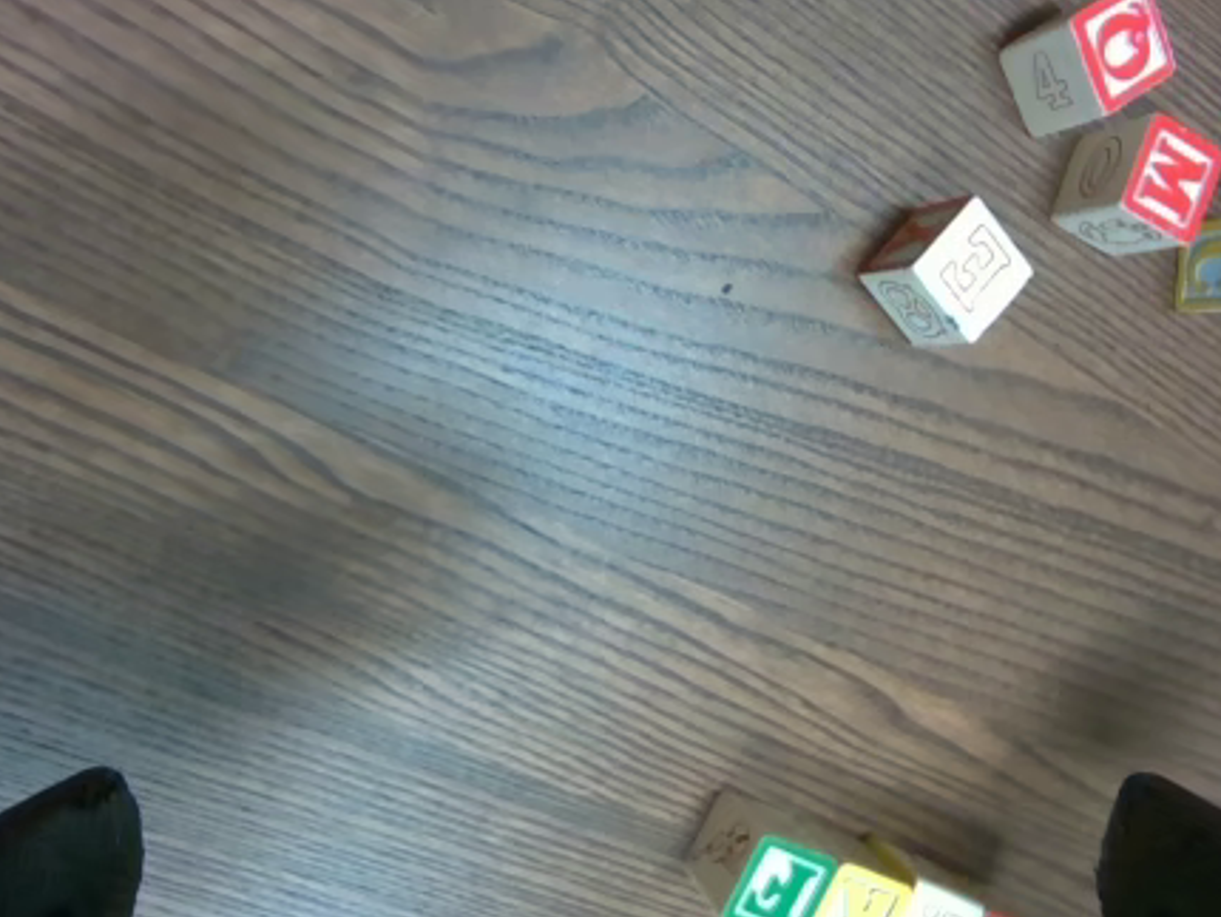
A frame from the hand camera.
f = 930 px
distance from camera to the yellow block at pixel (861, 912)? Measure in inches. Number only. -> 11.1
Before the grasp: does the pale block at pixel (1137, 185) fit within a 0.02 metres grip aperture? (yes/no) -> No
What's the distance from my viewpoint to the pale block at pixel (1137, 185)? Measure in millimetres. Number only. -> 273
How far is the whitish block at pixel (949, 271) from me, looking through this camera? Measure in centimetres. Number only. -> 25.9
